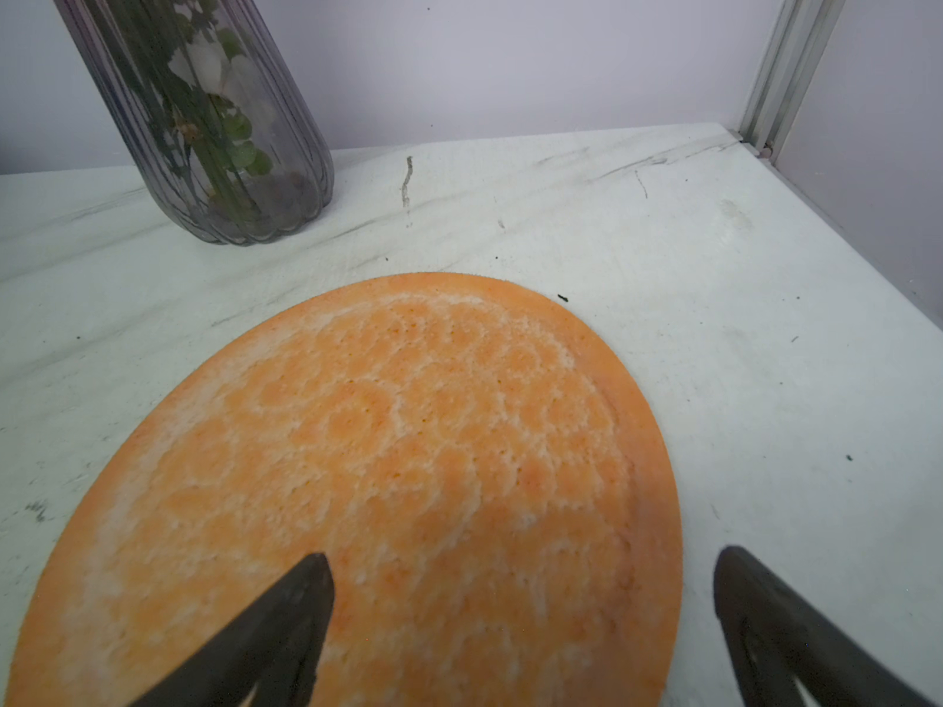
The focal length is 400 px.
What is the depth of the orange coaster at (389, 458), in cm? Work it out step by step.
Real span ≈ 21.8 cm
Edge pixels: (89, 490), (675, 490)
Span in the image = 675 − 89 = 586 px
Distance = focal length × real span ÷ span in the image = 400 × 21.8 ÷ 586 = 14.9 cm
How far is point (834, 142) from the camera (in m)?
0.311
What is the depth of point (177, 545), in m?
0.134
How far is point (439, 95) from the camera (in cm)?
35.4
